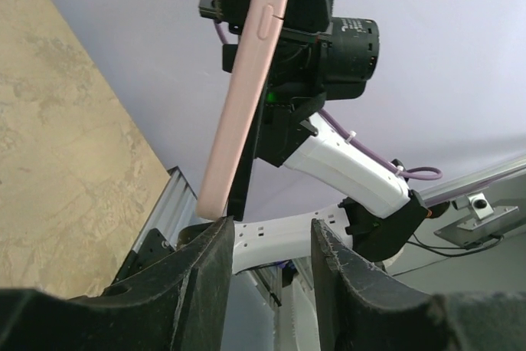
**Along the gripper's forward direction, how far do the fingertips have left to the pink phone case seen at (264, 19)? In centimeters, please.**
4.1 cm

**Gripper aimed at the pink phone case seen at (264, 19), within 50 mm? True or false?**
false

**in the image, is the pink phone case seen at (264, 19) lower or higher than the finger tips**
higher

